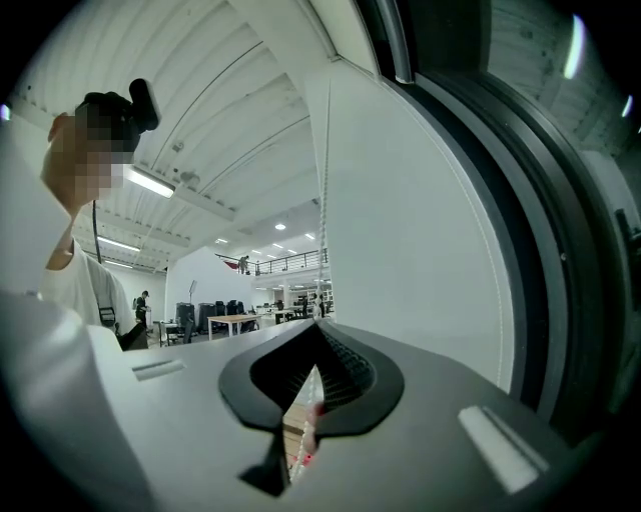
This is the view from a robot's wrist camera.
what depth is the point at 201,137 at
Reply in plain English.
It's 98 centimetres away.

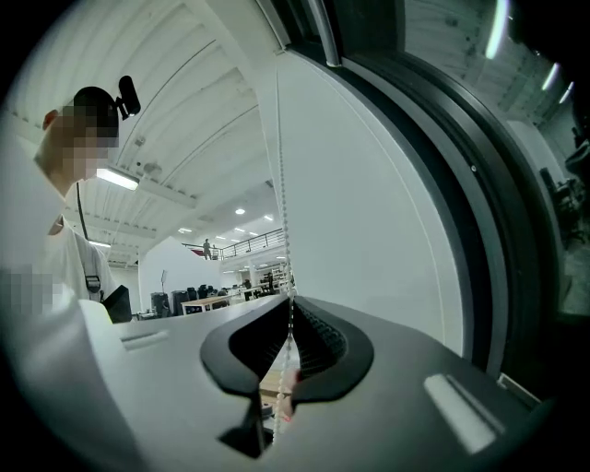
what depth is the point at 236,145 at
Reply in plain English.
It's 138 centimetres away.

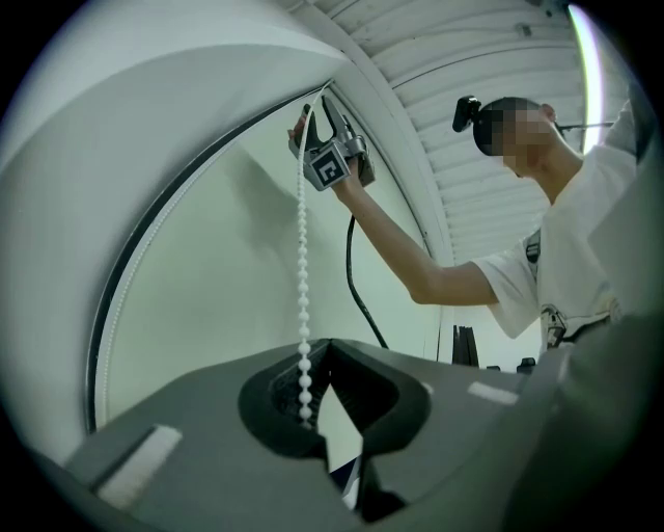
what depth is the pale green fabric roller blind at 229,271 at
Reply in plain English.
It's 21 centimetres away.

